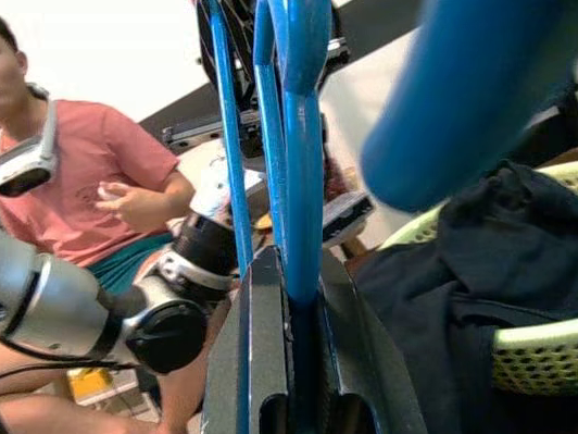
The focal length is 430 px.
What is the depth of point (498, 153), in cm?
7.0
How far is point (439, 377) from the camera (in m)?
0.27
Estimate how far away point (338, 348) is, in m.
0.07
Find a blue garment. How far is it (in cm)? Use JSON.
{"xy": [114, 272], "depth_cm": 97.3}
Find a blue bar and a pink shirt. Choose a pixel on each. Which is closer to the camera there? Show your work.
Blue bar: pixel (512, 9), depth ≈ 4.7 cm
Pink shirt: pixel (102, 145), depth ≈ 97.2 cm
Compare the depths: 4.7 < 97.2
Closer: blue bar
